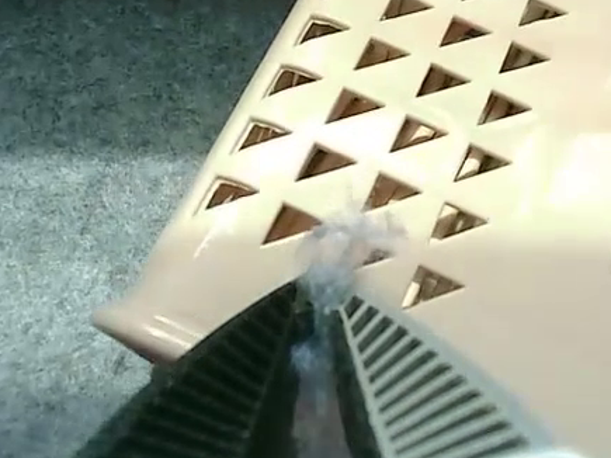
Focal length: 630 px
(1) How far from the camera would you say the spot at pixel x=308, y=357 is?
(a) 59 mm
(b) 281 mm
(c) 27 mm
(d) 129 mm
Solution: (d) 129 mm
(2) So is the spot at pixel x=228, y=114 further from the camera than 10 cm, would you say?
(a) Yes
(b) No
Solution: (a) Yes
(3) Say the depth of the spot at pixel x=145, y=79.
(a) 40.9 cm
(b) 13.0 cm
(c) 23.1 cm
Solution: (c) 23.1 cm
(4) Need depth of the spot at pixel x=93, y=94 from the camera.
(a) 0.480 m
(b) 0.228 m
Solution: (b) 0.228 m
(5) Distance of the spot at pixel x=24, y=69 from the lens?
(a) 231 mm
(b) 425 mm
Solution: (a) 231 mm
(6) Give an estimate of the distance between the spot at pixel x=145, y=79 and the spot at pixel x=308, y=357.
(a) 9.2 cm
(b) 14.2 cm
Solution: (b) 14.2 cm
